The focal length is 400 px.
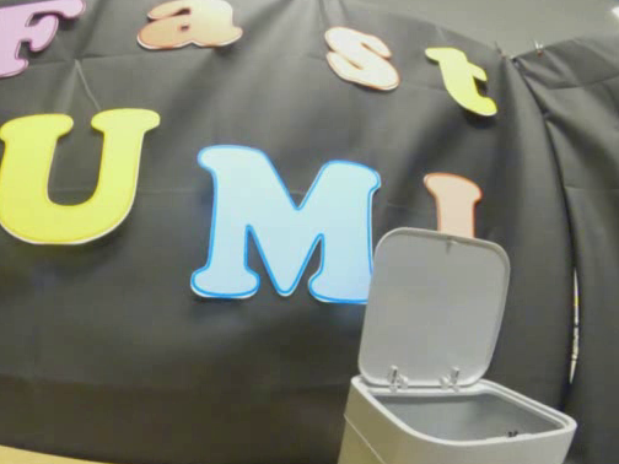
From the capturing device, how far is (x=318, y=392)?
74.2 cm

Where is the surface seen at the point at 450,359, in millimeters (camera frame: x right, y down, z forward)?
(210, 185, 512)

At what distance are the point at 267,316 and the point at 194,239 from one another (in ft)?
0.71

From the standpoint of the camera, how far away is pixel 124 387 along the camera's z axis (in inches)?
24.54

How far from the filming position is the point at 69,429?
569 millimetres

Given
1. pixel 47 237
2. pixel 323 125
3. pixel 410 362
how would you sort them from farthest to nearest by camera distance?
pixel 323 125, pixel 47 237, pixel 410 362

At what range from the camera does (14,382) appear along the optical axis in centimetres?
55.1

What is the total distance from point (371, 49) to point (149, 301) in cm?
92.2

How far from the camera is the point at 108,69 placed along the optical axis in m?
0.76

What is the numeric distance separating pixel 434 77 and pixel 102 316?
3.584ft

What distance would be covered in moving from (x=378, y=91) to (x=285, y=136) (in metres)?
0.31

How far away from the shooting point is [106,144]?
2.335ft

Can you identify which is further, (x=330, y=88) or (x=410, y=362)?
(x=330, y=88)

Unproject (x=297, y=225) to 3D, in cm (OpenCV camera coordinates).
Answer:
(-2.2, -1.5, 78.4)

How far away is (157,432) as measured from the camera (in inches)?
24.62

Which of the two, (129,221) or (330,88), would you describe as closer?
(129,221)

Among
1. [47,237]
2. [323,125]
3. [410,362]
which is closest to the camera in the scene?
[410,362]

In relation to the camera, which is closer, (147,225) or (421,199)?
(147,225)

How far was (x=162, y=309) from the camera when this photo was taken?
67.8 centimetres

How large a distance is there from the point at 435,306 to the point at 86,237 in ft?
2.03

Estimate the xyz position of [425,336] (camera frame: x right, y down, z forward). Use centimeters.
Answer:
(16.3, 14.8, 50.3)

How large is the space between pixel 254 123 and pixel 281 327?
485mm

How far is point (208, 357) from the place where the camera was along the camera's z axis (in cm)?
68.6
